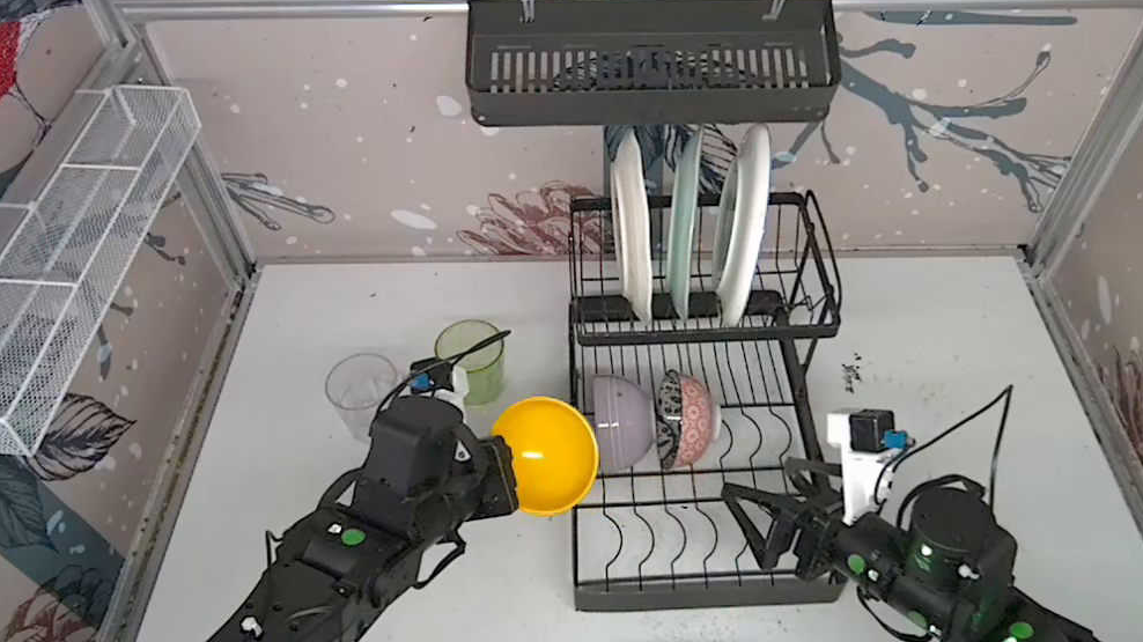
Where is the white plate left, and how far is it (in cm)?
(628, 203), 78.1 cm
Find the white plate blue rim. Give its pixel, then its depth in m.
(743, 234), 0.770 m
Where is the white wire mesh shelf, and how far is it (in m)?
(93, 194), 0.869 m
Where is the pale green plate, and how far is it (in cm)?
(685, 199), 77.7 cm
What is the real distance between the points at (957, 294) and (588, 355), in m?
0.542
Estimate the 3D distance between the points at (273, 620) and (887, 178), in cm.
98.3
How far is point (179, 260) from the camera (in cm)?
113.5
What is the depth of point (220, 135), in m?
1.108
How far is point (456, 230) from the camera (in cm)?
124.6
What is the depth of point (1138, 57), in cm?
100.5
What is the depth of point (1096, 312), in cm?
114.0
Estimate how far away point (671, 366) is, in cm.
108.7
